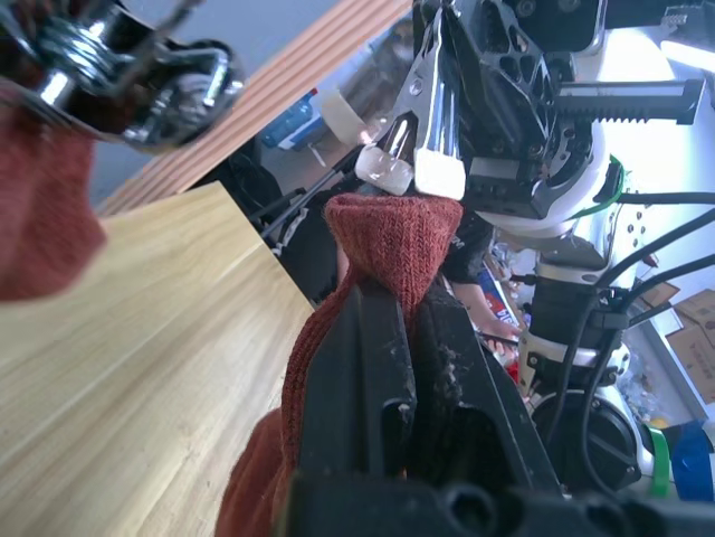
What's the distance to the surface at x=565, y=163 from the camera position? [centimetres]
16.8 cm

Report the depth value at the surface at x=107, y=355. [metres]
0.325 m

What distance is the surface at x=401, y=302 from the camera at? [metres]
0.078 m

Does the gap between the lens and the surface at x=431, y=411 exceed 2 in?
yes

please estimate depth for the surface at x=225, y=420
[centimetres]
37.2 cm

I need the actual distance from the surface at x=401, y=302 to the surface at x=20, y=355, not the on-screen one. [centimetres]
29.8 cm

